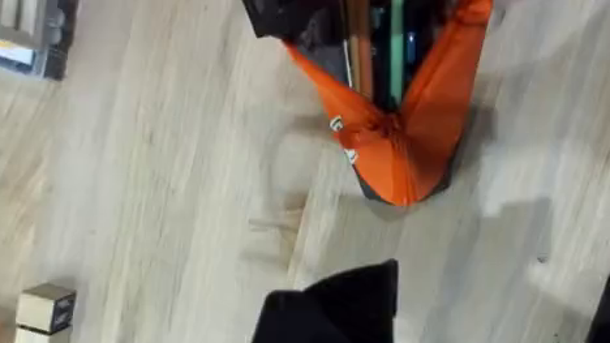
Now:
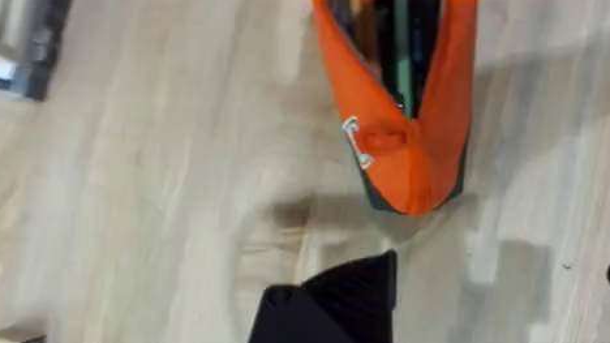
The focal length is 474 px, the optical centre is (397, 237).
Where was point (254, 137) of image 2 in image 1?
[258, 123]
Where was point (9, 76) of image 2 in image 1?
[28, 61]
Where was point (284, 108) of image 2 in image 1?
[286, 97]
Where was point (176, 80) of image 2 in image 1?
[184, 64]
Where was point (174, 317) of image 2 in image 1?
[186, 283]
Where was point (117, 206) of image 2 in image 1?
[133, 182]
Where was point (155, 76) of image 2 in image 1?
[165, 59]
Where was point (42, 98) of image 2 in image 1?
[59, 77]
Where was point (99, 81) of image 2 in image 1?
[112, 62]
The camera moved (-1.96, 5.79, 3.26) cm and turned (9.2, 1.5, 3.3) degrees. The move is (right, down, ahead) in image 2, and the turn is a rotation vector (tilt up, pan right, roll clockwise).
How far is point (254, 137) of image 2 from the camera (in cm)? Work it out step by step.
Same point in image 1: (258, 123)
Lens distortion: small
With the camera's turn undone = (258, 123) rotated by (-9.2, -1.5, -3.3) degrees = (244, 209)
Disparity in y = 209 - 137 = 72 px
Pixels from centre = 209 - 237 = -28 px
Depth = (focal length × move down - pixels from centre × move ahead) / disparity = (474 × 5.79 - (-28) × 3.26) / 72 = (2744.46 - (-91.28)) / 72 = 2835.74 / 72 = 39.4 cm
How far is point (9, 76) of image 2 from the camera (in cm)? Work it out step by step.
Same point in image 1: (28, 61)
Lens distortion: small
With the camera's turn undone = (28, 61) rotated by (-9.2, -1.5, -3.3) degrees = (16, 162)
Disparity in y = 162 - 76 = 86 px
Pixels from centre = 162 - 237 = -75 px
Depth = (focal length × move down - pixels from centre × move ahead) / disparity = (474 × 5.79 - (-75) × 3.26) / 86 = (2744.46 - (-244.5)) / 86 = 2988.96 / 86 = 34.8 cm
